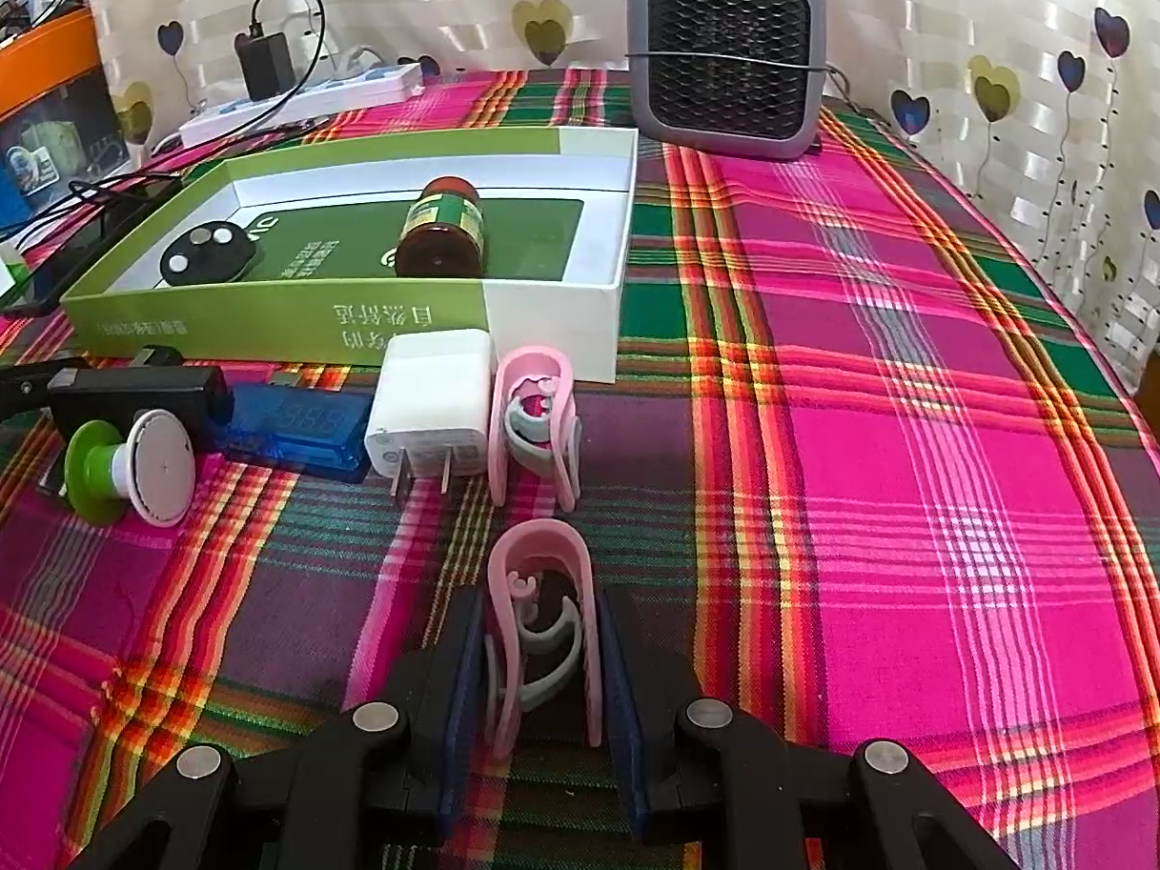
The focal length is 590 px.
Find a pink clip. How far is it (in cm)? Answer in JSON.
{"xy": [535, 425], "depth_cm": 15.0}
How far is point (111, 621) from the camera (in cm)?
13.0
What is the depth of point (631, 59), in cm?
28.6
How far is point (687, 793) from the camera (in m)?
0.068
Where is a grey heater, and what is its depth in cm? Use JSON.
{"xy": [725, 30], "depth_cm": 25.0}
